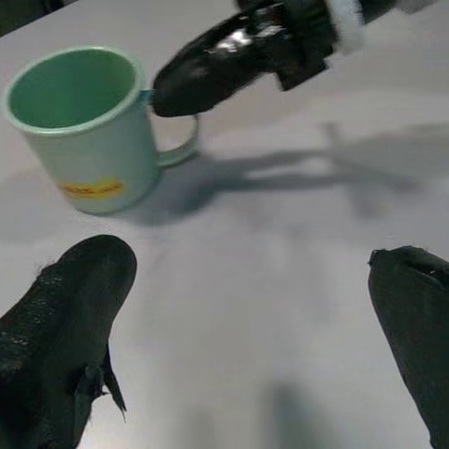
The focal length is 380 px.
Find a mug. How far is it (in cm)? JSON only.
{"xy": [87, 126], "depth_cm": 21.5}
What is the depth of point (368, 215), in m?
0.251
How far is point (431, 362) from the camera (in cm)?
7.6
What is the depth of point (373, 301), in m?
0.101
